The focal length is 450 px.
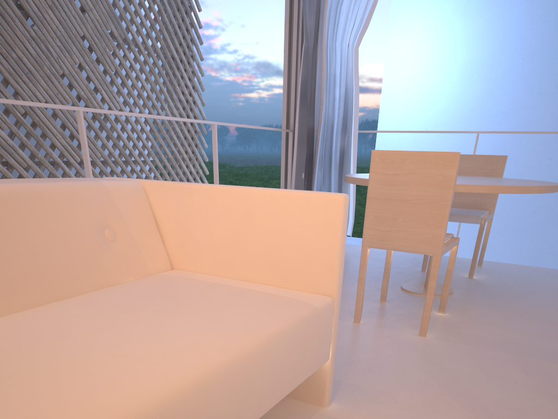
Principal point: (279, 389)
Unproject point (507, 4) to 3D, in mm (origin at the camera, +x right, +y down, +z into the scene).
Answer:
(3095, -5211, 6070)

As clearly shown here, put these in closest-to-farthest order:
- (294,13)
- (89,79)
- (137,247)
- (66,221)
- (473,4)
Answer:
(66,221) < (137,247) < (294,13) < (89,79) < (473,4)

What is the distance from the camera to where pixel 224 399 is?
485 millimetres

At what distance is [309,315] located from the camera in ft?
2.08

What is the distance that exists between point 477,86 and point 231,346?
8.07 m

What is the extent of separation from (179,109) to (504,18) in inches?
209

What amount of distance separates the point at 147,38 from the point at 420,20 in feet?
17.3

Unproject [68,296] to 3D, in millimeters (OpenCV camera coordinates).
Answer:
(-310, -137, 659)

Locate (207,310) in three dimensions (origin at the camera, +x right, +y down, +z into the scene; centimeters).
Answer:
(-9, -10, 59)

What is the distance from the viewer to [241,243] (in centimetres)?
74

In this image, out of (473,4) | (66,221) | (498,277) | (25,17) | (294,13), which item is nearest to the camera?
(66,221)

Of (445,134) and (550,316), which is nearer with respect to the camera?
(550,316)

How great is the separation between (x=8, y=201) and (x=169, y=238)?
27cm

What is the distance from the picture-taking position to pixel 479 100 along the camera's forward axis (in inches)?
261

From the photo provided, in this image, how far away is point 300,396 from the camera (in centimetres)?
81

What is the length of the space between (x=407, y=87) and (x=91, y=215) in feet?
26.5

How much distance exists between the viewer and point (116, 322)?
535mm

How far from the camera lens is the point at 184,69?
3.86 metres

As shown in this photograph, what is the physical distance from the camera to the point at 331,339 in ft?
2.37

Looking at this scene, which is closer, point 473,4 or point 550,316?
point 550,316

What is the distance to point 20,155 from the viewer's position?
8.56ft

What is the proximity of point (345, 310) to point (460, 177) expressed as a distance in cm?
62

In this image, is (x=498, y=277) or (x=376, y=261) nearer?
(x=498, y=277)
